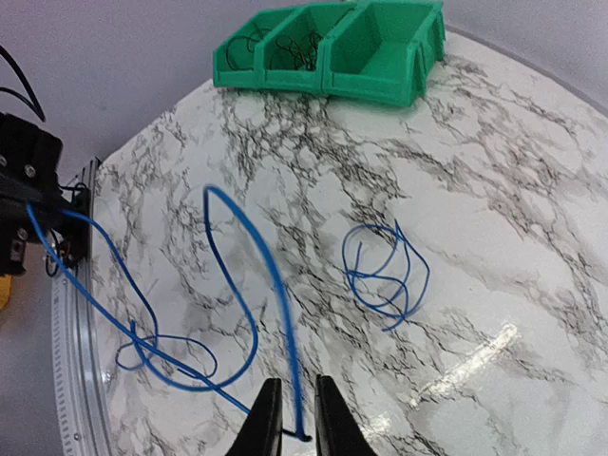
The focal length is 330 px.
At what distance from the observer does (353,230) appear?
309 mm

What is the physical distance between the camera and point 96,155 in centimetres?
68.7

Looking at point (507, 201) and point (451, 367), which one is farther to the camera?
point (507, 201)

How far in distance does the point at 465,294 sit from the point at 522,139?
0.627 feet

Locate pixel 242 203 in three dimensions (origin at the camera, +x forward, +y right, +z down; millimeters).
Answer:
(394, -65, -27)

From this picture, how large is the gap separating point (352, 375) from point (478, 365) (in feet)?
0.334

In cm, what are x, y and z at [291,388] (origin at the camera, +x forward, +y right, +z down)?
(25.9, -0.4, 14.0)

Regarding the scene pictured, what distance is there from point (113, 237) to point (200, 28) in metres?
0.468

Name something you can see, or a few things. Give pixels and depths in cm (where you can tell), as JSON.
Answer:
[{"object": "desk", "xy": [494, 190], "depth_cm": 27.7}, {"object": "green bin", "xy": [380, 77]}, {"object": "blue cable", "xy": [274, 271]}]

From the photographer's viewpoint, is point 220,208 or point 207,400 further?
point 220,208

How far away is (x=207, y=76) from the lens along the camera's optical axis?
2.225ft

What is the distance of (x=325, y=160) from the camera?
37.9 cm

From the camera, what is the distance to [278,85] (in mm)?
449

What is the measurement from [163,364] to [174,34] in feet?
2.054

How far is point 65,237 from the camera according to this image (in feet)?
1.673

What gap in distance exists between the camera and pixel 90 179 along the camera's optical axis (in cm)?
63.5

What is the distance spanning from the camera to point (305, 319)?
0.944 ft

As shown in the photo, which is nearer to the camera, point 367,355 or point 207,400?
point 367,355
